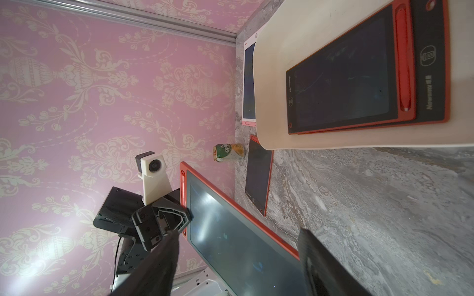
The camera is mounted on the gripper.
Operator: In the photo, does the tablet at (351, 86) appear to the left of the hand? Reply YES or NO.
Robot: NO
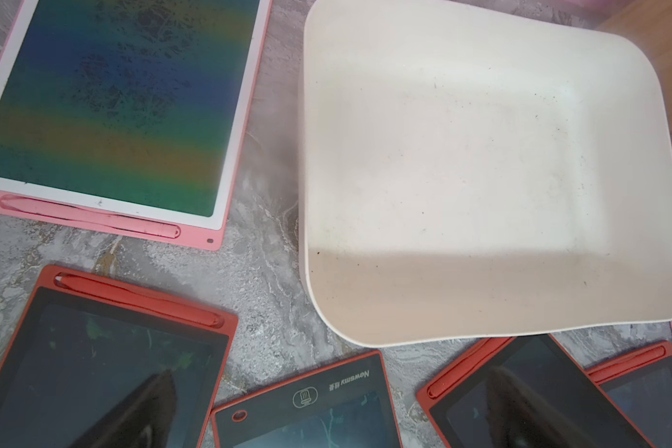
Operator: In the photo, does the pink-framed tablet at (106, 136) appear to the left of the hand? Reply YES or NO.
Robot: YES
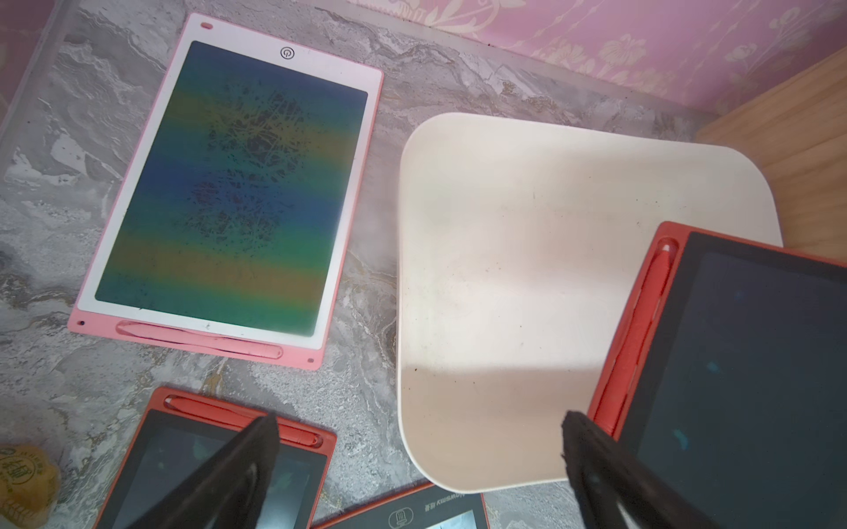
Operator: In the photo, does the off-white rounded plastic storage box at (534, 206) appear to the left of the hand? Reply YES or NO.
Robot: NO
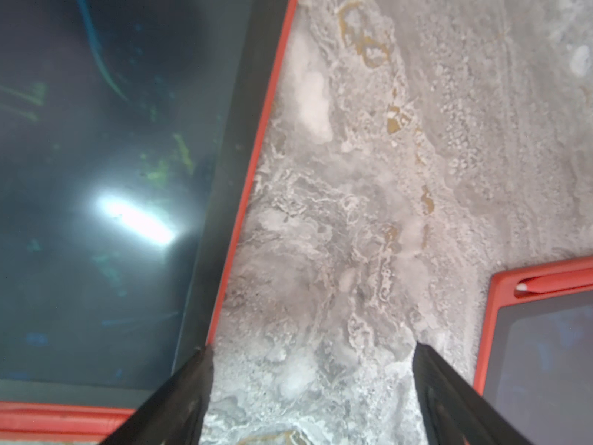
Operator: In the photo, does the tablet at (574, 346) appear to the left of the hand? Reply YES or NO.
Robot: NO
